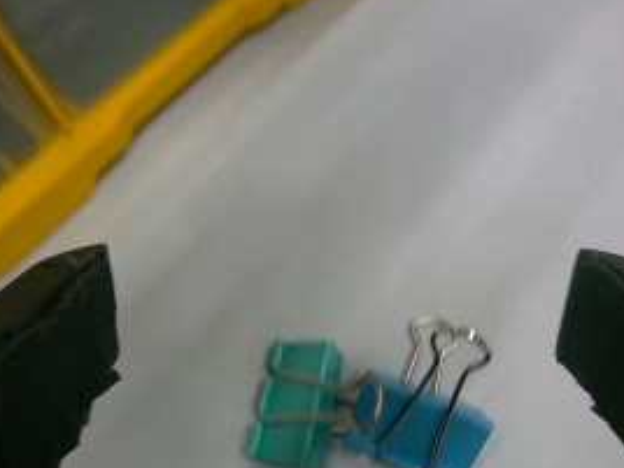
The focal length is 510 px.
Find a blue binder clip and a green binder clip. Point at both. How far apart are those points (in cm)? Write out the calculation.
Blue binder clip: at (429, 434), depth: about 16.3 cm
Green binder clip: at (299, 422), depth: about 16.6 cm
Gap in the image plane: about 4.2 cm
Depth gap = 16.6 - 16.3 = 0.3 cm
Distance = sqrt(gap in the image plane^2 + depth gap^2) = sqrt(4.2^2 + 0.3^2) = 4.2 cm
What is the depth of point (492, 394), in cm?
18.0
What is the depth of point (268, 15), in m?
0.249
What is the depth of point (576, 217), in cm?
20.6
